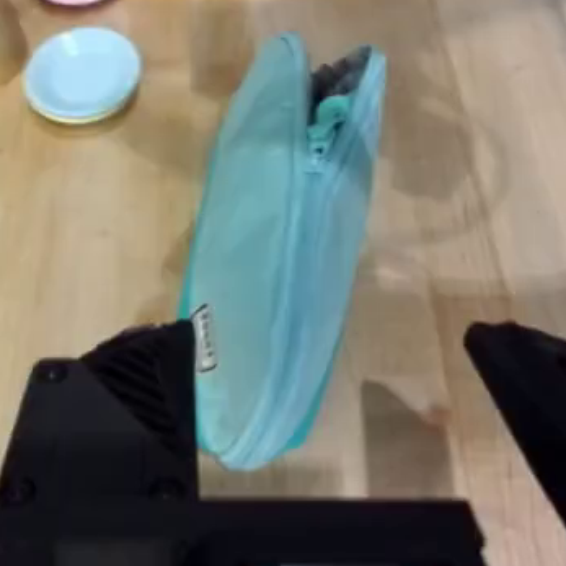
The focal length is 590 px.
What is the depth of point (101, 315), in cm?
35.0
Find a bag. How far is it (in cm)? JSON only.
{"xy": [284, 209], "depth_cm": 27.0}
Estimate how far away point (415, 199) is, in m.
0.372
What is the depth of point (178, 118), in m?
0.406
